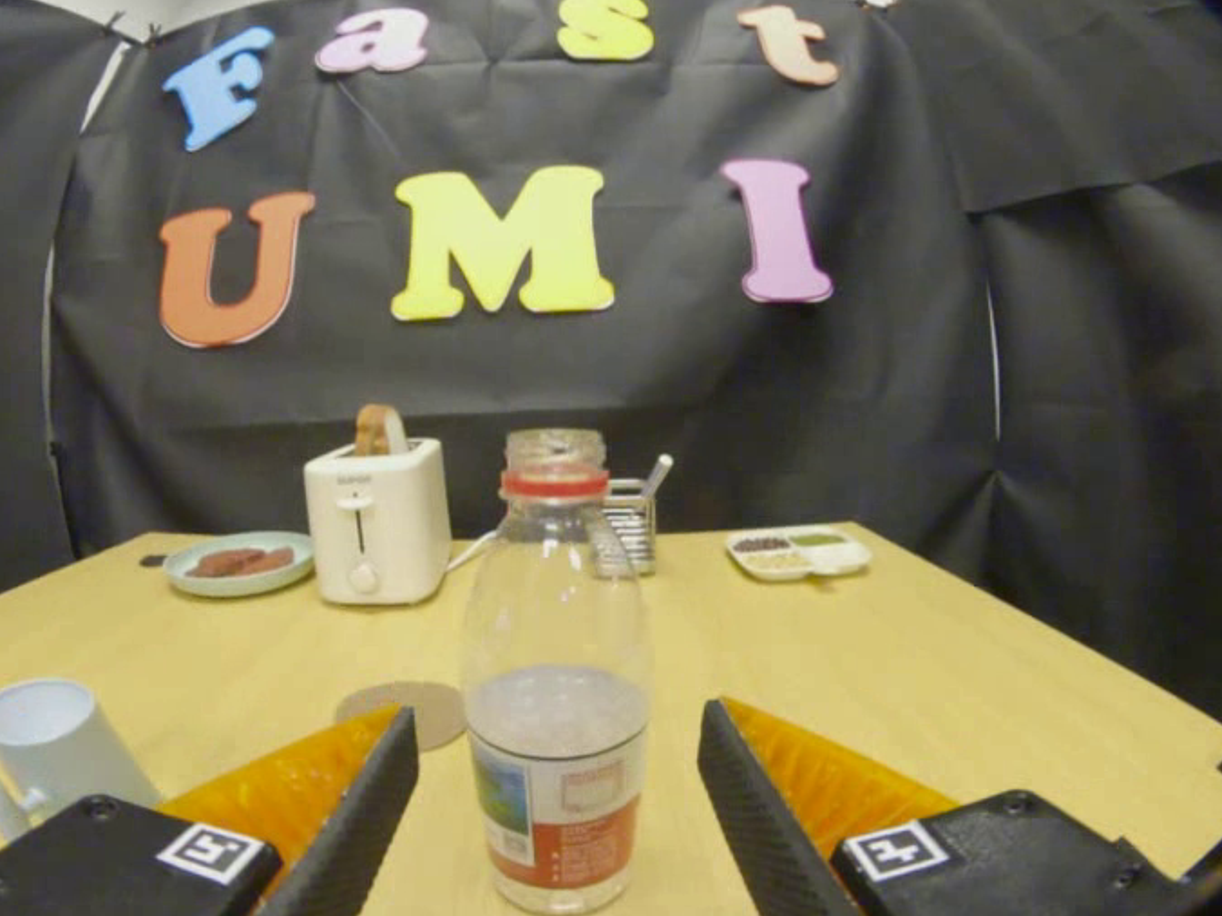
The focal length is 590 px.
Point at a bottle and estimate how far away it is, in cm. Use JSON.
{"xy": [560, 643], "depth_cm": 16.9}
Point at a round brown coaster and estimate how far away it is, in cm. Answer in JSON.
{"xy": [439, 721], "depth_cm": 36.0}
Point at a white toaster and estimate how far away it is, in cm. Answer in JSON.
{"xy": [373, 495], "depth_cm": 53.5}
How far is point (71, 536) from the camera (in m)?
0.927
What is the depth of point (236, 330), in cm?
87.7
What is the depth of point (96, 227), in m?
0.859
